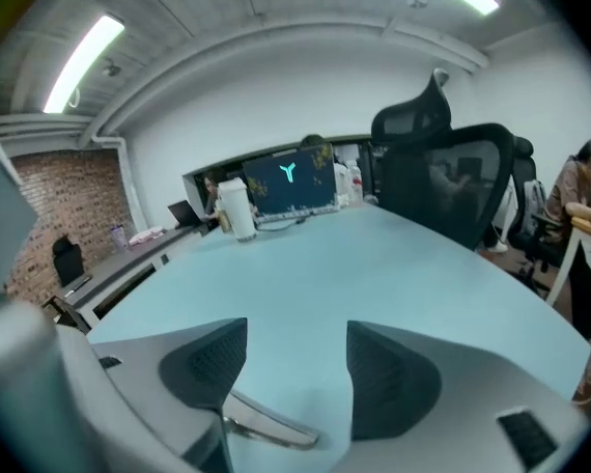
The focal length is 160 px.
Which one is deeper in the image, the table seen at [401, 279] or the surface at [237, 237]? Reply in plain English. The more distant is the surface at [237, 237].
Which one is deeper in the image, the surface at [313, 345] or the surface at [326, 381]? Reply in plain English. The more distant is the surface at [313, 345].
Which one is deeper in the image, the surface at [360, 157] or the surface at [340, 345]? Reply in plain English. The more distant is the surface at [360, 157].
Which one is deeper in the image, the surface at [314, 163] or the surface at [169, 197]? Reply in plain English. The more distant is the surface at [169, 197].
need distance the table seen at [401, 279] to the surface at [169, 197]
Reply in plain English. Looks like 102.3 inches.
